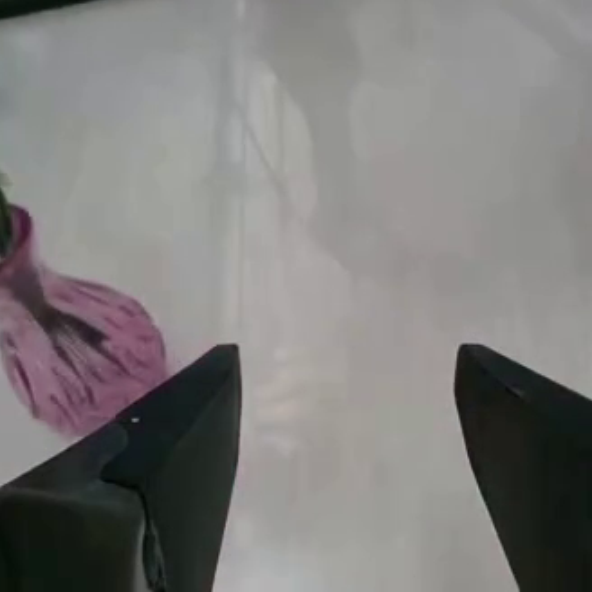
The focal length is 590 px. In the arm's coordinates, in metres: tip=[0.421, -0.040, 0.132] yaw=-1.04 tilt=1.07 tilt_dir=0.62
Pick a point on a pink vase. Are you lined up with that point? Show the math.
Pink vase: pixel (58, 333)
Spot straight below the gripper: (388, 565)
Offset right in the image: about -0.106 m
Offset up in the image: about 0.064 m
Image right, in the arm's axes = (cos(yaw), sin(yaw)) = (cos(-1.04), sin(-1.04)) = (0.506, -0.862)
Image up, in the arm's axes = (-sin(yaw), cos(yaw)) = (0.862, 0.506)
Move = offset right * image right + offset up * image up = -0.106 * (0.506, -0.862) + 0.064 * (0.862, 0.506) = (0.002, 0.124) m
Target = tip + move = (0.421, -0.040) + (0.002, 0.124) = (0.423, 0.084) m
Length of the move = sqrt(0.002^2 + 0.124^2) = 0.124 m
Lined up (within 0.02 m)? 0.124 >= 0.02, so no
